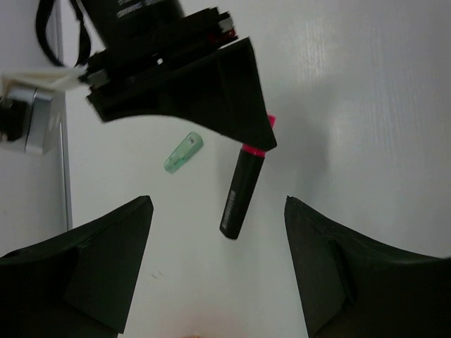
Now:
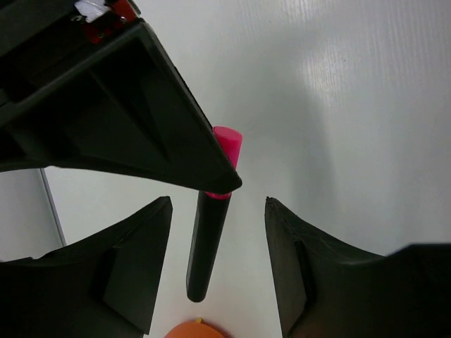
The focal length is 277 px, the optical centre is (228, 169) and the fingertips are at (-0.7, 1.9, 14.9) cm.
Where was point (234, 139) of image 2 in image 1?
[273, 117]
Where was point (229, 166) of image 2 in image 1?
[271, 131]
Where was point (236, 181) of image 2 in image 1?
[273, 142]
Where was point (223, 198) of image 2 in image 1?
[261, 155]
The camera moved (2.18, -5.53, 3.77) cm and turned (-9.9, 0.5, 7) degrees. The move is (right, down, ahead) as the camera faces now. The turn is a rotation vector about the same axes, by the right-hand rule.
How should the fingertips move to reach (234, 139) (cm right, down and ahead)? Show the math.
In image 1: (273, 117)
Lens distortion: small
Corrected for the turn = (273, 117) rotated by (9.9, -0.5, -7) degrees = (263, 60)
Parallax in y = 60 - 139 = -79 px
Pixels from centre = 60 - 169 = -109 px
Depth = (focal length * move down - pixels from centre * move ahead) / parallax = (277 * (-5.53) - (-109) * 3.77) / (-79) = (-1531.81 - (-410.93)) / (-79) = -1120.88 / (-79) = 14.2 cm
Right of the camera = (x - centre x) * depth / focal length = (234 - 228) * 14.2 / 277 = 0.3 cm
Down from the camera = (y - centre y) * depth / focal length = (139 - 169) * 14.2 / 277 = -1.5 cm
Offset = (right, down, depth) - fingertips = (0.3, -1.5, 14.2) - (-0.7, 1.9, 14.9) = (1.0, -3.4, -0.7) cm
If I closed now, would that point be between the fingertips? no
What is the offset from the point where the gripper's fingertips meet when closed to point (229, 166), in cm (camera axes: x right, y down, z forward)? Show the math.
In image 1: (271, 131)
Lens distortion: small
Corrected for the turn = (271, 131) rotated by (9.9, -0.5, -7) degrees = (262, 76)
Parallax in y = 76 - 166 = -90 px
Pixels from centre = 76 - 169 = -93 px
Depth = (focal length * move down - pixels from centre * move ahead) / parallax = (277 * (-5.53) - (-93) * 3.77) / (-90) = (-1531.81 - (-350.61)) / (-90) = -1181.2 / (-90) = 13.1 cm
Right of the camera = (x - centre x) * depth / focal length = (229 - 228) * 13.1 / 277 = 0.0 cm
Down from the camera = (y - centre y) * depth / focal length = (166 - 169) * 13.1 / 277 = -0.1 cm
Offset = (right, down, depth) - fingertips = (0.0, -0.1, 13.1) - (-0.7, 1.9, 14.9) = (0.7, -2.0, -1.8) cm
If I closed now, would that point be between the fingertips? no
